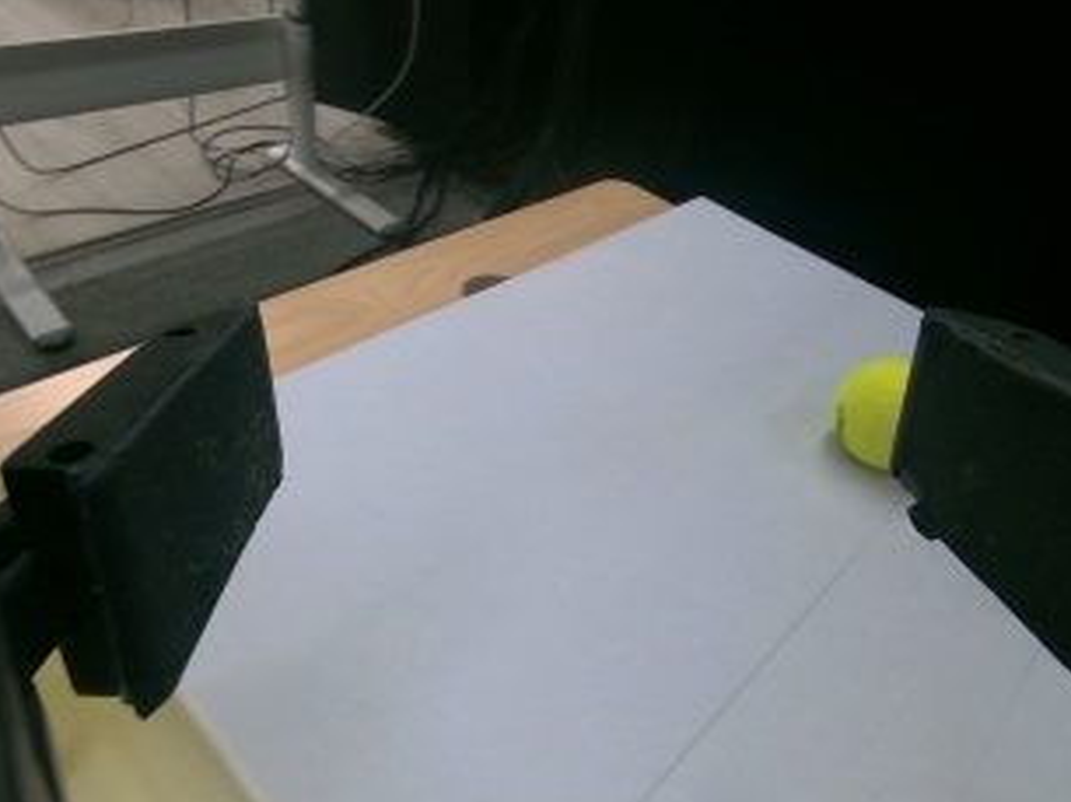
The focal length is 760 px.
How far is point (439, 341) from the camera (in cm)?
49.4
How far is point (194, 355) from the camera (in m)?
0.086
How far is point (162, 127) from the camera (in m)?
2.215
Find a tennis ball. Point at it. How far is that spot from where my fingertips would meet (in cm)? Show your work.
Where the fingertips would meet: pixel (571, 380), depth: about 10.8 cm
Tennis ball: pixel (869, 390), depth: about 43.2 cm
Forward = object depth - fingertip depth = 43.2 - 10.8 = 32.4 cm
Right of the fingertips: about 18.4 cm
Down from the fingertips: about -0.8 cm
Distance = sqrt(forward^2 + right^2 + down^2) = sqrt(32.4^2 + 18.4^2 + (-0.8)^2) = 37.3 cm
